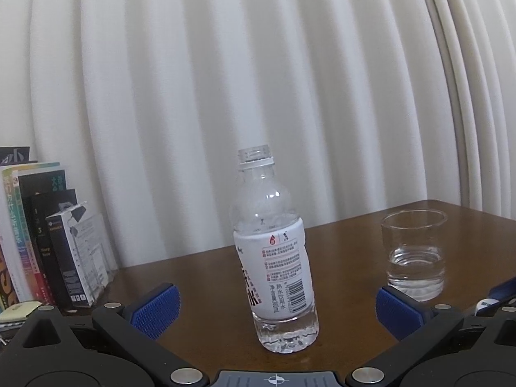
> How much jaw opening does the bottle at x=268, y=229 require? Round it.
0.05 m
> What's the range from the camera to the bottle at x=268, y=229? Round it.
0.22 m
